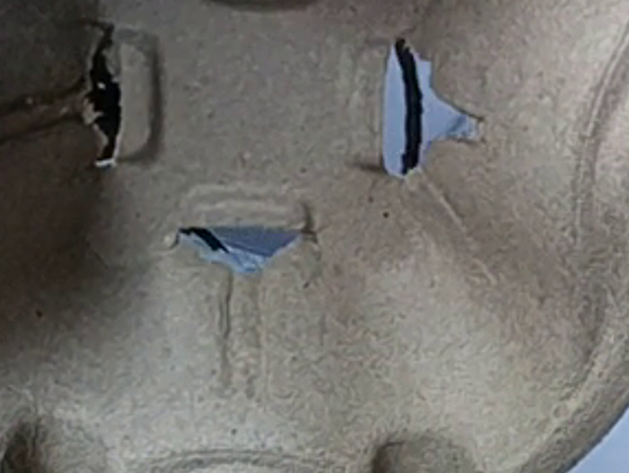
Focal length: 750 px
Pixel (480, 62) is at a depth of ten centimetres.
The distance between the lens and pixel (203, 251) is twelve centimetres.
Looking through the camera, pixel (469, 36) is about ten centimetres away.
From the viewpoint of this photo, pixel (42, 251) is eleven centimetres away.
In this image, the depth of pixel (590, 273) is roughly nine centimetres.
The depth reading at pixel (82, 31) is ten centimetres.
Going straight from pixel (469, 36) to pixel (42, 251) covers seven centimetres.
